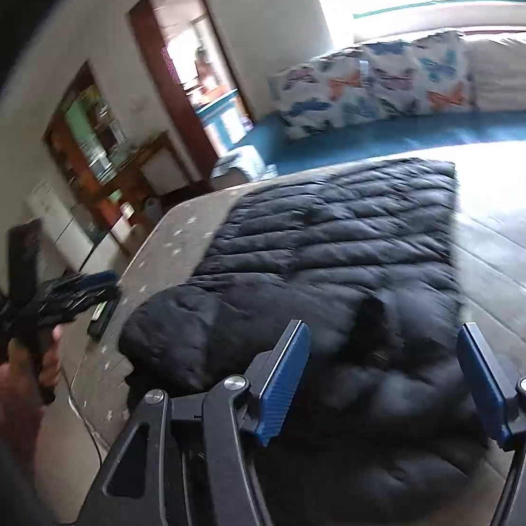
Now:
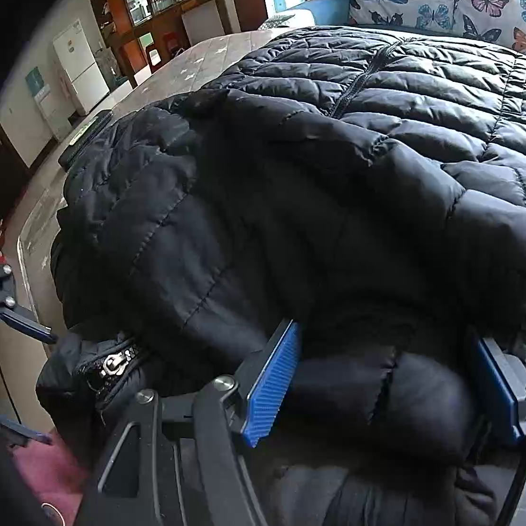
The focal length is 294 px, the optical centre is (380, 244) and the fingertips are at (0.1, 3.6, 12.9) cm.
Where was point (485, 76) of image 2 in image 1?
[379, 202]
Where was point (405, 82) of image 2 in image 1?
[325, 235]
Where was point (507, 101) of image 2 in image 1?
[395, 221]
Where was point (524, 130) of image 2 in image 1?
[407, 243]
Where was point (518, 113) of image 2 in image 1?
[403, 229]
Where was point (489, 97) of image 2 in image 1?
[382, 224]
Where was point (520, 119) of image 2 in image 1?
[405, 234]
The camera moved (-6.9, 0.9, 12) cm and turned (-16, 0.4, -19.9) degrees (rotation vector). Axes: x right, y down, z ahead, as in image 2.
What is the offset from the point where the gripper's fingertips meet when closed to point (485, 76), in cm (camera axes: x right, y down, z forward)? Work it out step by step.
Match in image 1: (379, 202)
Lens distortion: too large to triangulate
Depth ≈ 24.3 cm
Right of the camera ≈ 10.4 cm
Down from the camera ≈ -16.7 cm
Offset = (right, down, depth) - fingertips = (10.4, -16.7, 24.3) - (0.1, 3.6, 12.9) = (10.3, -20.3, 11.4) cm
Between the fingers? no
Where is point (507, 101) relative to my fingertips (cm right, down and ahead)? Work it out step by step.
Match in image 1: (395, 221)
Lens distortion: too large to triangulate
Depth ≈ 22.0 cm
Right of the camera ≈ 11.2 cm
Down from the camera ≈ -12.7 cm
Offset = (right, down, depth) - fingertips = (11.2, -12.7, 22.0) - (0.1, 3.6, 12.9) = (11.1, -16.3, 9.1) cm
Between the fingers? no
